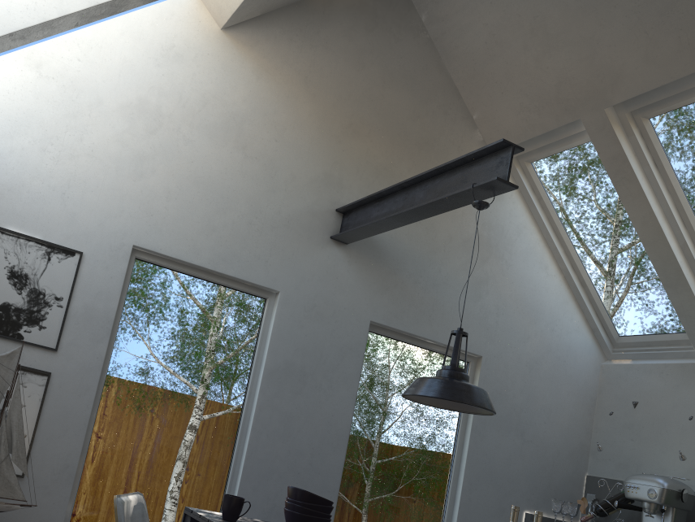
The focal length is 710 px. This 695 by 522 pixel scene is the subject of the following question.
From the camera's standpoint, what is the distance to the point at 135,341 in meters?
4.09

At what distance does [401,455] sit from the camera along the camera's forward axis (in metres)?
4.90

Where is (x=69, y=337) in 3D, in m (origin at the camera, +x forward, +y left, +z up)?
(3.81, 1.56, -0.42)

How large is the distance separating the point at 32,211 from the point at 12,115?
548 mm

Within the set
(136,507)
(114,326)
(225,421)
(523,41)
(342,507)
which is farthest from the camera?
(523,41)

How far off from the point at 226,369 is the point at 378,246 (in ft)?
4.52

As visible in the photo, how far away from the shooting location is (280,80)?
476 cm

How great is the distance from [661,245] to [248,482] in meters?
3.11

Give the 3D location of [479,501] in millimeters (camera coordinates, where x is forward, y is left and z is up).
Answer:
(5091, -920, -1712)

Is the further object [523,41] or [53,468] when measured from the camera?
[523,41]

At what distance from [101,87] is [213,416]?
207cm

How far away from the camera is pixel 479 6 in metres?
5.04

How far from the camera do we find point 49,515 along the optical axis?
11.8ft

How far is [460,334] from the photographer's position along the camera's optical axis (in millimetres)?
3382

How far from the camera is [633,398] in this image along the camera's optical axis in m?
5.54

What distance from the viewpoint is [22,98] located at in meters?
3.88

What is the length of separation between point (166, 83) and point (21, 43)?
4.21 feet

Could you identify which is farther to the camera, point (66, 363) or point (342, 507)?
point (342, 507)

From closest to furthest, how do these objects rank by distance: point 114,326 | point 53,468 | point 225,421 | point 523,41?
1. point 53,468
2. point 114,326
3. point 225,421
4. point 523,41

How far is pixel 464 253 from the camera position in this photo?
17.5 feet

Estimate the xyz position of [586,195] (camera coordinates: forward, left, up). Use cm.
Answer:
(541, -171, 46)

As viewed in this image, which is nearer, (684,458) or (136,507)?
(136,507)

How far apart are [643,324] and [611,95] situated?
185cm
